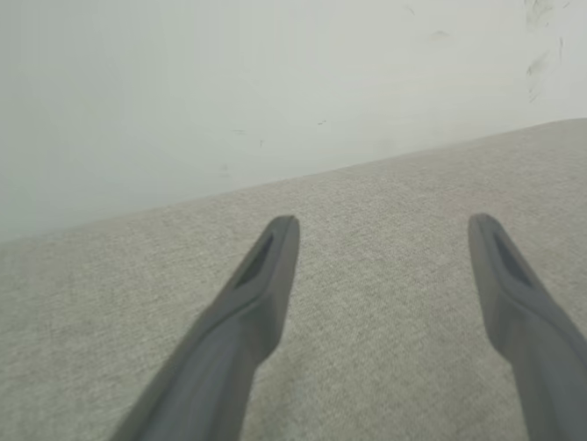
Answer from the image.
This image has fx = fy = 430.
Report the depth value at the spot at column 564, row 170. 300 mm
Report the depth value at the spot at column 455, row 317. 170 mm
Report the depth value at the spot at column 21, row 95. 368 mm
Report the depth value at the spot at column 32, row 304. 202 mm
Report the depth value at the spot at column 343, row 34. 445 mm
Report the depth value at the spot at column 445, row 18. 468 mm
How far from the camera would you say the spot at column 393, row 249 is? 216 mm
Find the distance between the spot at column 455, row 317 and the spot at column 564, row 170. 209 mm
